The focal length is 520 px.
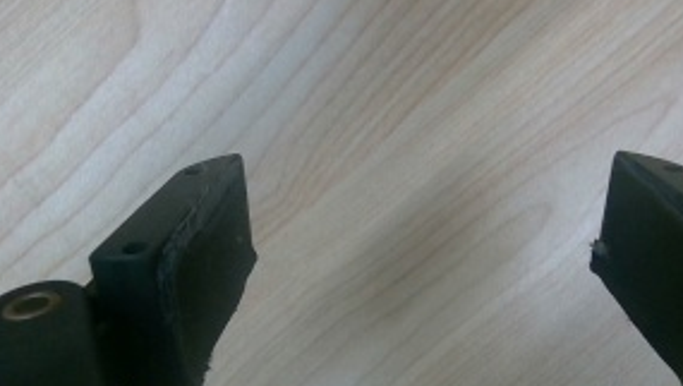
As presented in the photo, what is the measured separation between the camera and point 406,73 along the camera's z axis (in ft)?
0.51

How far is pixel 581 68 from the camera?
0.15m

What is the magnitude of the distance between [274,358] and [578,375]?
0.09 meters

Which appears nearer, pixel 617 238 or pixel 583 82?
pixel 617 238

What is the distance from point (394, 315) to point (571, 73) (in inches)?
3.56

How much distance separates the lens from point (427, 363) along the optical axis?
0.504 ft

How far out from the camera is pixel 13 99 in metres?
0.17

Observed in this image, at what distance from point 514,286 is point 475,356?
24 mm

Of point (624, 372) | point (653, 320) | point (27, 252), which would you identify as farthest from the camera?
point (27, 252)

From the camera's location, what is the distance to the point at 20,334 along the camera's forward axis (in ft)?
0.22

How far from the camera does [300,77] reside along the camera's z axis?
0.16 m

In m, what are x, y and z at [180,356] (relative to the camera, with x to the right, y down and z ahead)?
(-0.023, 0.024, 0.077)

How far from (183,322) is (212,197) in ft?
0.08

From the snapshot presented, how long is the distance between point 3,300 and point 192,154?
0.09m

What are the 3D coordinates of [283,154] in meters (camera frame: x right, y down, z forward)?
(-0.017, -0.011, 0.160)

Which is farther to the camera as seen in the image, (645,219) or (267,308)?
(267,308)

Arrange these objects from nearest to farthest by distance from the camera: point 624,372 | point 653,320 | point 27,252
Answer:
point 653,320
point 624,372
point 27,252

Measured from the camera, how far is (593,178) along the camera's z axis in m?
0.15

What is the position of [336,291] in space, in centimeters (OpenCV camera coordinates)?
(-0.1, 3.0, 15.7)

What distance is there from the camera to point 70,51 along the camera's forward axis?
6.58 inches

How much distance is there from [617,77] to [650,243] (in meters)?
0.08

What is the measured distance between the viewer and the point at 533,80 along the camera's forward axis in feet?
0.50
